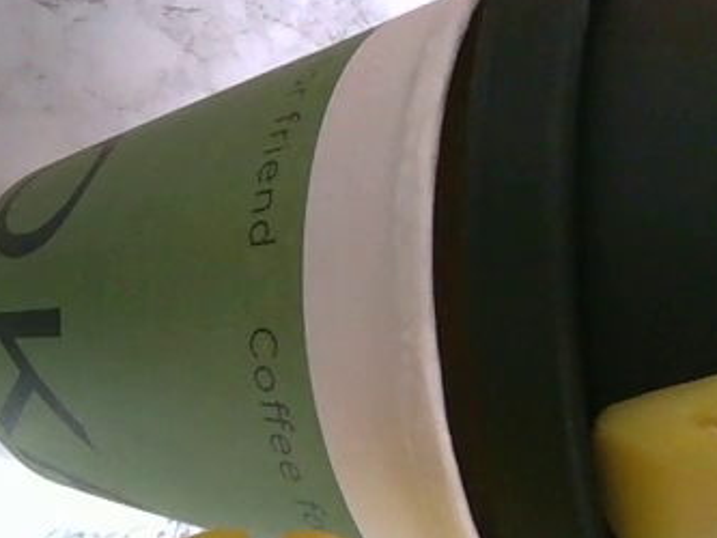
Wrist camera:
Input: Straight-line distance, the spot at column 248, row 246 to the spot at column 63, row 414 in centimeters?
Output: 4.5
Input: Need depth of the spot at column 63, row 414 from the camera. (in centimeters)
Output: 11.7
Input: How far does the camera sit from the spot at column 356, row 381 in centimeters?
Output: 8.5
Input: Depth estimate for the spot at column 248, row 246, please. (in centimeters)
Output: 9.3
